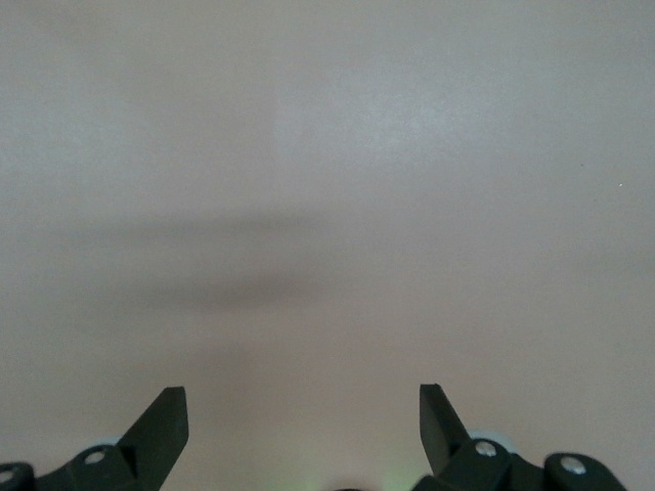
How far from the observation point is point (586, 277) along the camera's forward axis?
1.988ft

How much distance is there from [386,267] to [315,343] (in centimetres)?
16.7

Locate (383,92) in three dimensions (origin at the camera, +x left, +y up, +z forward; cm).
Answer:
(-7.5, 21.7, 55.5)

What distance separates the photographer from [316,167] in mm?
578

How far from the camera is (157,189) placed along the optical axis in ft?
1.932

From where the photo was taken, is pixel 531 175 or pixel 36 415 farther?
pixel 36 415

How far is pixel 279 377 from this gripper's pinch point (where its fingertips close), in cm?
51.7

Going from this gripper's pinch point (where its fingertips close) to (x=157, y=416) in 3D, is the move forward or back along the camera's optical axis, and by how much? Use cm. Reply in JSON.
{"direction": "back", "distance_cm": 3.7}

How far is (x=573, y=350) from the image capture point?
2.071ft

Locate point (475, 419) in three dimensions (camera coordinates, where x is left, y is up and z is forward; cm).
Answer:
(-24.4, -29.1, 66.1)

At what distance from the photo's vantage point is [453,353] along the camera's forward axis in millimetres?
636

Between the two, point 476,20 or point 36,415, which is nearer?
point 476,20

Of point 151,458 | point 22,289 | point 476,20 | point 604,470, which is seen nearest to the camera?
point 604,470

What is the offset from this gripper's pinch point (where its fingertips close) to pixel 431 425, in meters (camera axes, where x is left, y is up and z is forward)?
(-0.045, -0.001, -0.029)

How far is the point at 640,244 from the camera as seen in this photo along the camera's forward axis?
1.948 ft

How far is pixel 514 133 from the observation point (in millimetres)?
563

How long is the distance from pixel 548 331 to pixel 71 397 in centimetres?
79.5

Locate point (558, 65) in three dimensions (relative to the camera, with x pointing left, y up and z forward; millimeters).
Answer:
(-316, 251, 543)

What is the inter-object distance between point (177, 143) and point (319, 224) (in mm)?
238

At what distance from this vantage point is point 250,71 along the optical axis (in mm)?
552

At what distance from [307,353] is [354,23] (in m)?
0.494

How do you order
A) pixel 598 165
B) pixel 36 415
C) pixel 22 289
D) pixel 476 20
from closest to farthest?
pixel 476 20 < pixel 598 165 < pixel 22 289 < pixel 36 415

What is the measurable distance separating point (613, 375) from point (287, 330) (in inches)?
21.12

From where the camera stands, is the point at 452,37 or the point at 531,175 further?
the point at 531,175

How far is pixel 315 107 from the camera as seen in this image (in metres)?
0.560

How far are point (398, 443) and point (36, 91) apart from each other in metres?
0.783

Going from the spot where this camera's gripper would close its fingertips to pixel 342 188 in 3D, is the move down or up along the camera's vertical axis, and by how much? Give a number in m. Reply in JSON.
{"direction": "up", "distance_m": 0.146}
